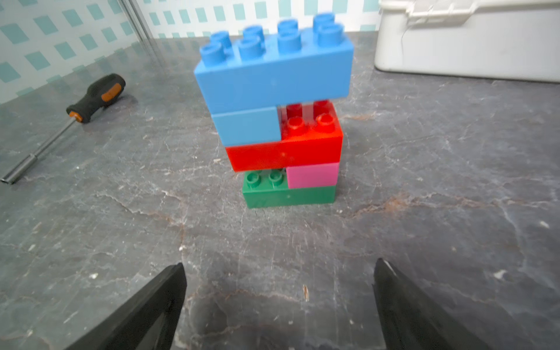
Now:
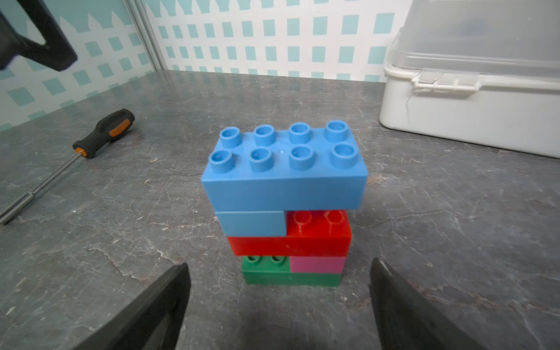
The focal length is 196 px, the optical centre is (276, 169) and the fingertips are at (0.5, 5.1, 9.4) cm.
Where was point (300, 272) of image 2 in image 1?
[297, 188]
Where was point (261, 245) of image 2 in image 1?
[258, 155]
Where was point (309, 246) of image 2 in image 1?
[303, 152]
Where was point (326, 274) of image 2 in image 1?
[321, 188]
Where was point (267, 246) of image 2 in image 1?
[263, 155]
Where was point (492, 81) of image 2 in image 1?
[487, 1]
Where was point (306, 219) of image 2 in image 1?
[299, 123]
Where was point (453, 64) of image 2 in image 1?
out of view
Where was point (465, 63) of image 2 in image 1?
out of view
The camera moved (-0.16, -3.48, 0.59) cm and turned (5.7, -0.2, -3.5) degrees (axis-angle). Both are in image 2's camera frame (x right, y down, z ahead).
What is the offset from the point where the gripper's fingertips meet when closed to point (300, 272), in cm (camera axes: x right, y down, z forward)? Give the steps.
In image 1: (297, 188)
Lens distortion: small, but non-square pixels can throw off triangulation
Estimated depth ≈ 12.2 cm
Right of the camera ≈ 1.5 cm
Down from the camera ≈ 6.0 cm
Offset = (right, down, depth) - fingertips = (1.5, 6.0, 12.2) - (0.5, 5.1, 9.4) = (1.0, 0.9, 2.8) cm
Between the fingers? no
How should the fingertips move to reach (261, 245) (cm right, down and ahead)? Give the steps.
In image 1: (258, 155)
Lens distortion: small, but non-square pixels can throw off triangulation
Estimated depth ≈ 10.5 cm
Right of the camera ≈ -0.8 cm
Down from the camera ≈ 3.8 cm
Offset = (right, down, depth) - fingertips = (-0.8, 3.8, 10.5) - (0.5, 5.1, 9.4) = (-1.3, -1.3, 1.1) cm
Between the fingers? no
